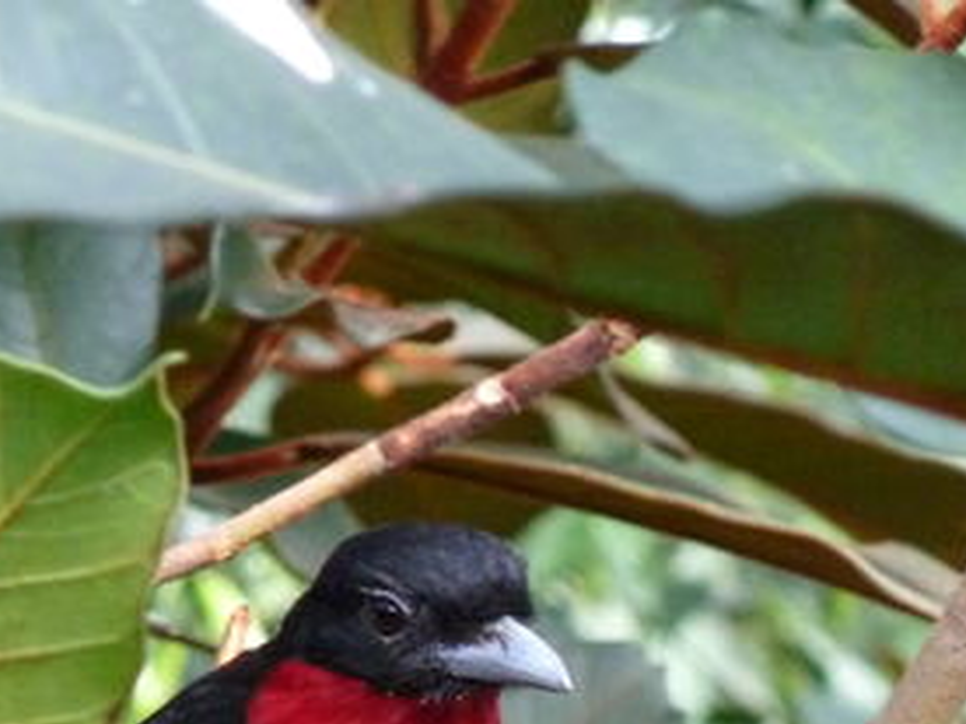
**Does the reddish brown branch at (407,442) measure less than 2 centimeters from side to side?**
yep

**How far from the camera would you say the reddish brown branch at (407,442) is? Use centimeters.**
about 124.1 centimeters

